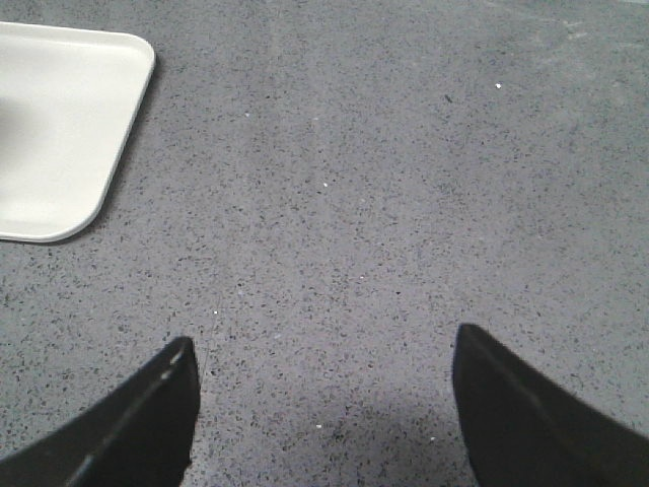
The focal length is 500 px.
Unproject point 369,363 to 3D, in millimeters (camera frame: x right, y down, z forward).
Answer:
(30, 82, 311)

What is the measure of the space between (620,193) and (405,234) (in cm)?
18.3

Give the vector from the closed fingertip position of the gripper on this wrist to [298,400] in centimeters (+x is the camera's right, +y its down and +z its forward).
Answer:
(-1.7, 6.8, 18.0)

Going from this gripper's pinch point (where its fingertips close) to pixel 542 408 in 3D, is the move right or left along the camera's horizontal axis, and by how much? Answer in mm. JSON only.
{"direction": "right", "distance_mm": 31}

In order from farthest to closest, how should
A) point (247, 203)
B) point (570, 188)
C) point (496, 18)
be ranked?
point (496, 18)
point (570, 188)
point (247, 203)

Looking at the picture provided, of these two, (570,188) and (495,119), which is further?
(495,119)

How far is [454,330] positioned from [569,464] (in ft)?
0.89

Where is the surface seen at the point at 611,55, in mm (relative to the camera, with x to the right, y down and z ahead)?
(291, -177, 504)

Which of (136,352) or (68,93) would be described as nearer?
(136,352)

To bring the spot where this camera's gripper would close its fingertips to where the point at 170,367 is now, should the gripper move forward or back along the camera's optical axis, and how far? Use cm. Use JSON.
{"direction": "back", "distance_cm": 2.1}

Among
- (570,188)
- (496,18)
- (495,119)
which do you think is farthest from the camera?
(496,18)

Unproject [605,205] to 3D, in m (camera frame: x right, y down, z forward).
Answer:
(0.223, -0.021, 0.395)

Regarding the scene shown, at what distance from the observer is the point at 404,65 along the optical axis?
0.47m

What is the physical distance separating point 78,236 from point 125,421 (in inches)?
11.93

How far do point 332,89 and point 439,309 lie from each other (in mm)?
224

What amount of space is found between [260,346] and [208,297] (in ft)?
0.16

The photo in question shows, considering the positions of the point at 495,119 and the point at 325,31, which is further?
the point at 325,31

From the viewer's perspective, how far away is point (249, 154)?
1.311 feet

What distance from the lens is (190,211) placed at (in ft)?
1.20

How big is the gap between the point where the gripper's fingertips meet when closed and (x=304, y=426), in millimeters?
190

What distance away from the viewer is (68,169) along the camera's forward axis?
1.236ft

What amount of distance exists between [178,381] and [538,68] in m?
0.49

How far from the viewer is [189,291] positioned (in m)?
0.33

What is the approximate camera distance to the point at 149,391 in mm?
88

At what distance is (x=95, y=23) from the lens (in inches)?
18.78

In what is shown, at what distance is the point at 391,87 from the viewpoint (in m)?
0.46

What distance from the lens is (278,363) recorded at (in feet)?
1.01
